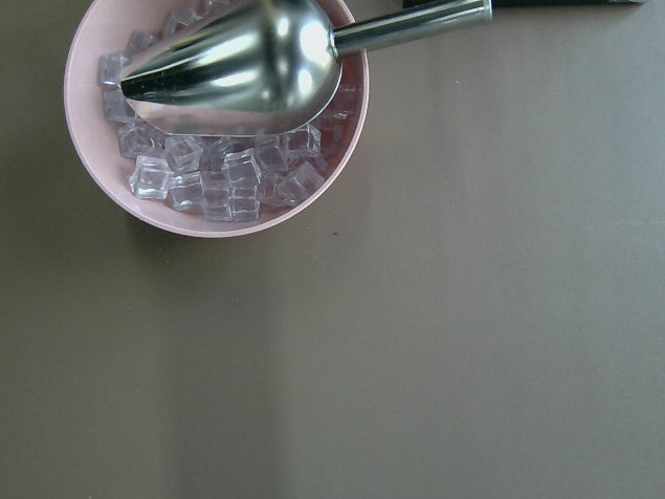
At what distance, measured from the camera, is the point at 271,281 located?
16.07 inches

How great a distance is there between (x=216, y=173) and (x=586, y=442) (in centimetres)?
36.8

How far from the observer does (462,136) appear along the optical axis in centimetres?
41.2

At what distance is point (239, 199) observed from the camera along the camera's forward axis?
36.2 centimetres

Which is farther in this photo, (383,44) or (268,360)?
(268,360)

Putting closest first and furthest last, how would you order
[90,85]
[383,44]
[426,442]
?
[383,44]
[90,85]
[426,442]

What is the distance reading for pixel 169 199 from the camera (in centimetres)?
35.9

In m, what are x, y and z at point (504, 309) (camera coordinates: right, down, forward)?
(0.143, 0.050, 0.404)

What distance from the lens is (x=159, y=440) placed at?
403 millimetres

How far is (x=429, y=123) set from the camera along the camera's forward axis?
41.3cm

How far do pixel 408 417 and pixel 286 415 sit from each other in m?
0.101

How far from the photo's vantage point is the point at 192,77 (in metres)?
0.315

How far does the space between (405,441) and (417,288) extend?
0.126m

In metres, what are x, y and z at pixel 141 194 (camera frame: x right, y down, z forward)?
(-0.136, -0.039, 0.345)

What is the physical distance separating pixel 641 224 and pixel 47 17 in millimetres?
541

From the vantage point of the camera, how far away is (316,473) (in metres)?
0.400

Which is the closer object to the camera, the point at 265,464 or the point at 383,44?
the point at 383,44

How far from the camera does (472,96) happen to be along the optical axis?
16.29 inches

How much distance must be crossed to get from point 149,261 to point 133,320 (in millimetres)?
51

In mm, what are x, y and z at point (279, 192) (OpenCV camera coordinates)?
(-39, -42, 354)

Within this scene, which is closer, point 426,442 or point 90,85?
point 90,85

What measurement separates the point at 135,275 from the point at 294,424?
18.3 centimetres

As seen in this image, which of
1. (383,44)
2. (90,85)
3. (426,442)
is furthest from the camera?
(426,442)
